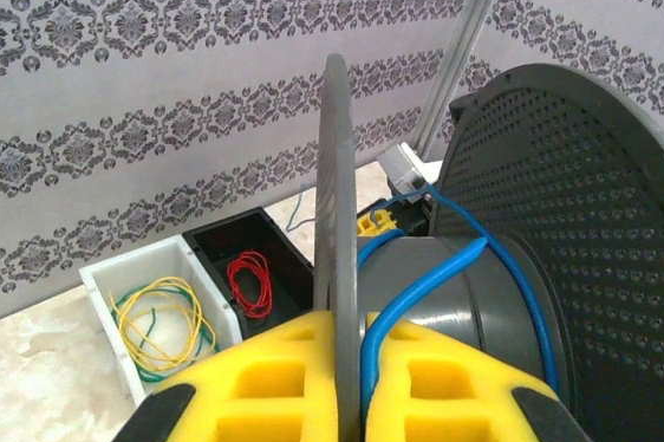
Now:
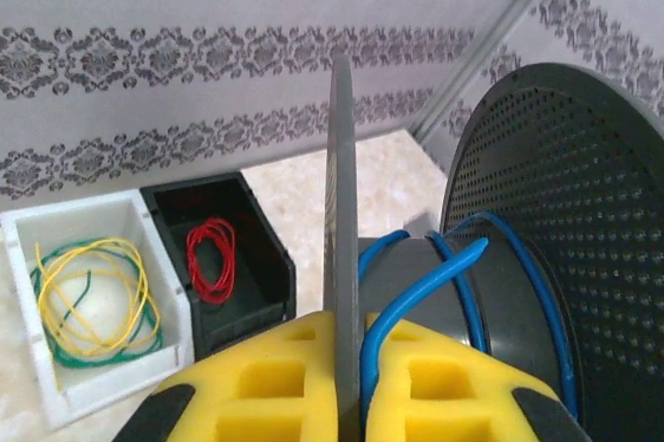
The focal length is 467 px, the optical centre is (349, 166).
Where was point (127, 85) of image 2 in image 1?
[157, 152]
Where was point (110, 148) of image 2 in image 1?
[153, 206]
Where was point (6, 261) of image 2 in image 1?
[89, 306]
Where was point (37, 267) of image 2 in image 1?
[113, 309]
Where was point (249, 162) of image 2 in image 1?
[269, 201]
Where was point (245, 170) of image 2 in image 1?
[266, 208]
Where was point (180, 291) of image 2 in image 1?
[226, 306]
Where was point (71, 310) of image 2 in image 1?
[145, 338]
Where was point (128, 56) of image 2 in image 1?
[155, 129]
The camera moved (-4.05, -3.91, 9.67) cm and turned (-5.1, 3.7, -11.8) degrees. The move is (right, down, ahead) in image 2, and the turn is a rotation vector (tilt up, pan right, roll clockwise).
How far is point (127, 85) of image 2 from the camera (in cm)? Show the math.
Match in image 1: (157, 152)
Lens distortion: small
Corrected for the turn = (157, 152) rotated by (5.1, -3.7, 11.8) degrees = (130, 66)
Disparity in y = 66 - 85 = -19 px
Pixels from centre = 66 - 166 = -100 px
Depth = (focal length * move down - pixels from centre * move ahead) / disparity = (467 * (-3.91) - (-100) * 9.67) / (-19) = (-1825.97 - (-967)) / (-19) = -858.97 / (-19) = 45.2 cm
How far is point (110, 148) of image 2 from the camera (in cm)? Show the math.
Match in image 1: (153, 206)
Lens distortion: small
Corrected for the turn = (153, 206) rotated by (5.1, -3.7, 11.8) degrees = (117, 120)
Disparity in y = 120 - 148 = -28 px
Pixels from centre = 120 - 166 = -46 px
Depth = (focal length * move down - pixels from centre * move ahead) / disparity = (467 * (-3.91) - (-46) * 9.67) / (-28) = (-1825.97 - (-444.82)) / (-28) = -1381.15 / (-28) = 49.3 cm
